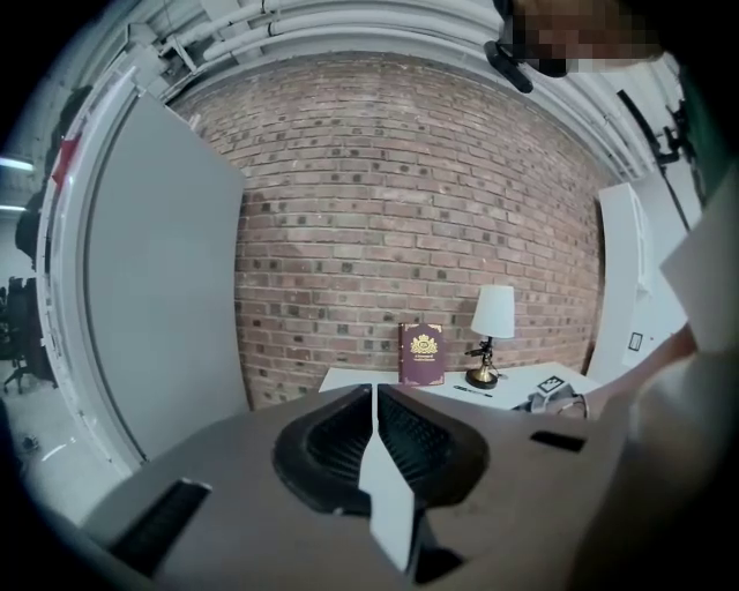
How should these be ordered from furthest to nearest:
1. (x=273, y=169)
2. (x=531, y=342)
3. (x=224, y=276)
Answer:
(x=531, y=342)
(x=273, y=169)
(x=224, y=276)

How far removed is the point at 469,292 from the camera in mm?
655

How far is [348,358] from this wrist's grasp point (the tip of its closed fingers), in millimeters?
602

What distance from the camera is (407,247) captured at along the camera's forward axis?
24.82 inches

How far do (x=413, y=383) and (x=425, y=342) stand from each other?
15.1cm

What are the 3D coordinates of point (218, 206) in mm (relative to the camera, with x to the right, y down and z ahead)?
(-493, -291, 416)

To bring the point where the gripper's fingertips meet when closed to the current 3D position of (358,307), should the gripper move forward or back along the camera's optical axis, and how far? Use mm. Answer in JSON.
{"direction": "forward", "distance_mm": 540}

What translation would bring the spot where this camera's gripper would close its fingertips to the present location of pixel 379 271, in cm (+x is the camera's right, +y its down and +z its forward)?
(2.0, -14.3, 52.8)

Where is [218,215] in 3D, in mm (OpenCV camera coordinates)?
(-495, -262, 425)

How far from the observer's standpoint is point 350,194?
0.60 meters

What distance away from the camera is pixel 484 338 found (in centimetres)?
67.6

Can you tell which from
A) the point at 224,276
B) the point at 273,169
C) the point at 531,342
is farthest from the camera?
the point at 531,342

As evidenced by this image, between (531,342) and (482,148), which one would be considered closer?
(482,148)

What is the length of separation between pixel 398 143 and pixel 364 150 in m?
0.15

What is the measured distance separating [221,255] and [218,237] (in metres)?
0.06

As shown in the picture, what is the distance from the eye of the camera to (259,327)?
2.117ft

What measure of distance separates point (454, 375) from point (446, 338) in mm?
160

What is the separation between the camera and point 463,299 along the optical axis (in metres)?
0.66

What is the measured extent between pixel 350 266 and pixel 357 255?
0.152 ft

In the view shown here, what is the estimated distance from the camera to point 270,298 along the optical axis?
0.64 m

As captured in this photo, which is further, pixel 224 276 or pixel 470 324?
pixel 470 324

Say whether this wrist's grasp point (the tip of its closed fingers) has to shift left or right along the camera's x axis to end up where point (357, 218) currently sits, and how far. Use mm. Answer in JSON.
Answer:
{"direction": "left", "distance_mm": 61}

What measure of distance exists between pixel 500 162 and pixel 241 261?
1254mm

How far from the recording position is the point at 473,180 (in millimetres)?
603

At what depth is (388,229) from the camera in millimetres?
621

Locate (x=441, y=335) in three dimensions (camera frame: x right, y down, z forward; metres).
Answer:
(0.260, 0.147, 0.611)

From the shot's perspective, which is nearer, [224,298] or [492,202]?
[224,298]
